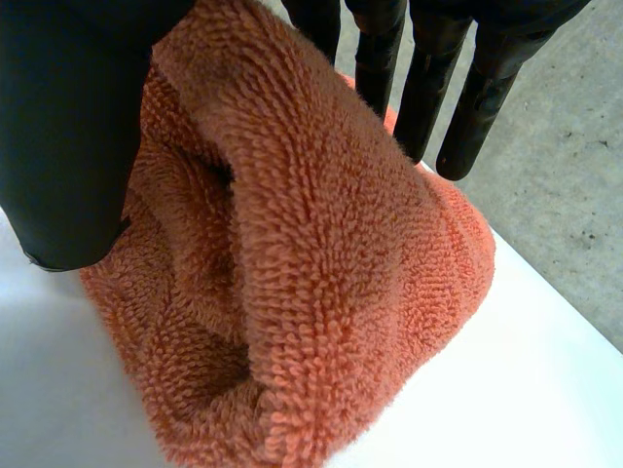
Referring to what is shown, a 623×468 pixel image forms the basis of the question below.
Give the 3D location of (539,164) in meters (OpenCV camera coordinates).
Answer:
(0.314, -0.090, 0.516)

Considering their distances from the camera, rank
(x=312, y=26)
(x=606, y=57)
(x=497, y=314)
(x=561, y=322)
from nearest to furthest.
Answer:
(x=312, y=26), (x=497, y=314), (x=561, y=322), (x=606, y=57)

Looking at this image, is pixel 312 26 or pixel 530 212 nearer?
pixel 312 26

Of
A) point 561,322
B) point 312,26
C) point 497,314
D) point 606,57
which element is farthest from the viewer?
point 606,57

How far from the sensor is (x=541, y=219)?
51.7 centimetres

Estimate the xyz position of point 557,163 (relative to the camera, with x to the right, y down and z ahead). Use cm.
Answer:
(33.0, -8.9, 50.4)

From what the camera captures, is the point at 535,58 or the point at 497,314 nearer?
the point at 497,314

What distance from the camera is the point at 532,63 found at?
0.52 metres

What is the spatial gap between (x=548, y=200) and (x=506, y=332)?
0.33 m

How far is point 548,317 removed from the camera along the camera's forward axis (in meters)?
0.36

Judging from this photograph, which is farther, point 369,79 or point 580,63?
point 580,63

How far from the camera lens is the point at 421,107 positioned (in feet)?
0.44

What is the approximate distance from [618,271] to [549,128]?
20.1 cm

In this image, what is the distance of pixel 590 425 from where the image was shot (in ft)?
0.76

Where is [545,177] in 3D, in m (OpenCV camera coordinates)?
(0.320, -0.071, 0.512)

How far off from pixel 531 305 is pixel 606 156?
25.7 cm

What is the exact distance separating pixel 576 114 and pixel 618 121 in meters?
0.04

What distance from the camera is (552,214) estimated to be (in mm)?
509

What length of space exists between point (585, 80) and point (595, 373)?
1.206 feet

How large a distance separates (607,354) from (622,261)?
12.6cm

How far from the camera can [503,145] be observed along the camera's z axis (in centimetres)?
54.2

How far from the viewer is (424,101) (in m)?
0.13

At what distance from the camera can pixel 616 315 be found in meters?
0.47
